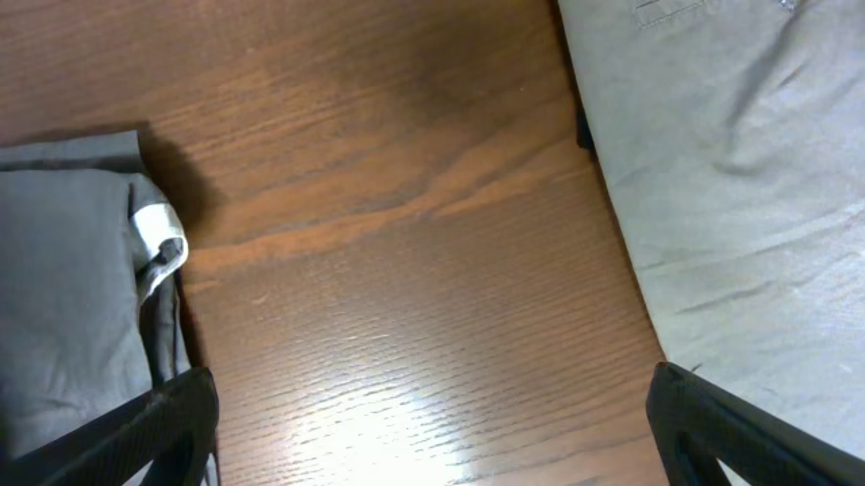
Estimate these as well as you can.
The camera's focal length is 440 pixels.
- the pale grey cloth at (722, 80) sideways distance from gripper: right by 0.15 m
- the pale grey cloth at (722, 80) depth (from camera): 0.23 m
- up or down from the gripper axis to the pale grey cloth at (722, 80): up
